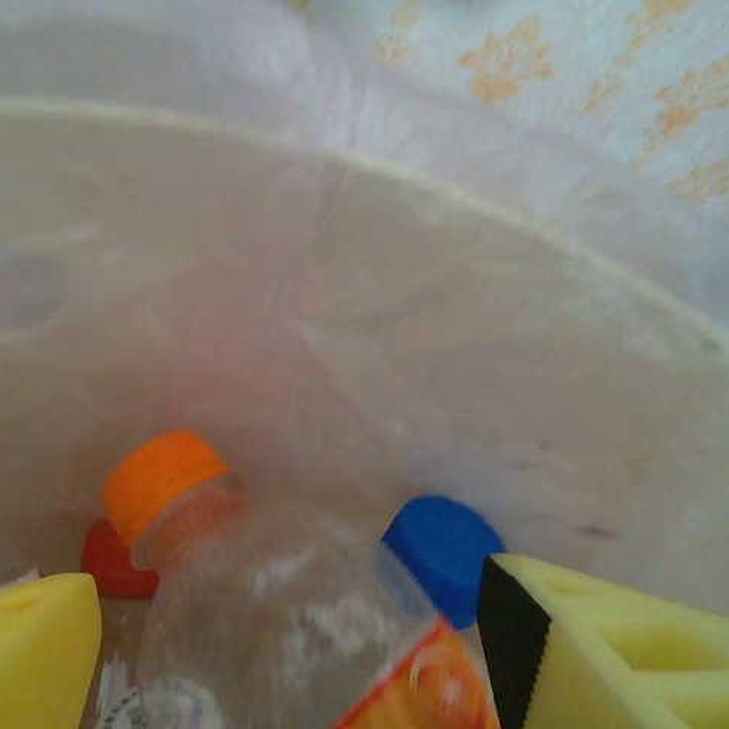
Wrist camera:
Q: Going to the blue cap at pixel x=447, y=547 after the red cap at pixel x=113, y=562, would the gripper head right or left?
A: right
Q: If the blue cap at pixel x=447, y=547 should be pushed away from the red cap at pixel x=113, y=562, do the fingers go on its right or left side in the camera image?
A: left
